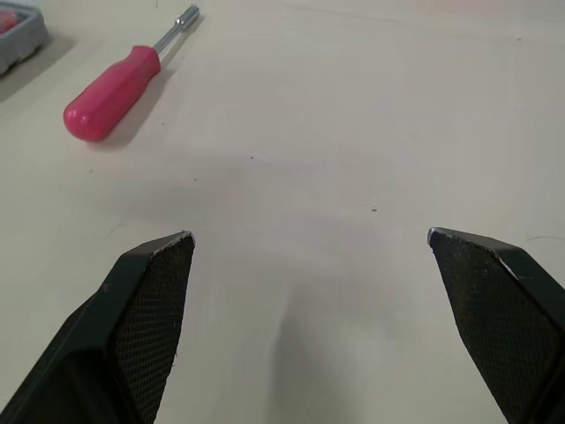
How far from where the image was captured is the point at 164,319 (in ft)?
0.250

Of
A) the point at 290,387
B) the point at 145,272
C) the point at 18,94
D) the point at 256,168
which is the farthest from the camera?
the point at 18,94

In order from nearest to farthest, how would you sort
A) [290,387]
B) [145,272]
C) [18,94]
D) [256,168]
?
[145,272] < [290,387] < [256,168] < [18,94]

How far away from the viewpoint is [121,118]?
0.206 meters

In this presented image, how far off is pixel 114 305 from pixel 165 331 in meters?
0.019

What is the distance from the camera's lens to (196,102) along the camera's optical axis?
216 millimetres

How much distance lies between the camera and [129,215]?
0.542 ft

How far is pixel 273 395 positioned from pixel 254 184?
9.8cm

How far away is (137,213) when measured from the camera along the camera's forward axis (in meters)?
0.166

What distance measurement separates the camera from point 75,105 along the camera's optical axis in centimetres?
18.5

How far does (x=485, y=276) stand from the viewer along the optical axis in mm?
75

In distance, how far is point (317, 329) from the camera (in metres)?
0.131

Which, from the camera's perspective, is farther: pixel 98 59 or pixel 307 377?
pixel 98 59

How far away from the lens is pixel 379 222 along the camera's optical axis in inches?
6.32

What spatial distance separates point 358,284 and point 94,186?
5.46 inches

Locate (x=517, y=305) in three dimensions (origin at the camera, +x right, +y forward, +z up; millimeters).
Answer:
(45, 65, -17)

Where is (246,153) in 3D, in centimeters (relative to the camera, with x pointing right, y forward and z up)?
(-1.9, 19.1, 3.3)

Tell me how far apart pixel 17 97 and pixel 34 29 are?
6.3 cm

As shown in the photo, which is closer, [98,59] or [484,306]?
[484,306]

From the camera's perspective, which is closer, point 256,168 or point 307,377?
point 307,377

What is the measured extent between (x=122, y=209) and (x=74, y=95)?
0.346 ft

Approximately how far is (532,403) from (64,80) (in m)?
0.280

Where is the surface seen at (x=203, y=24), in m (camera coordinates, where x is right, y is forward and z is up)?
(-0.064, 0.282, 0.156)
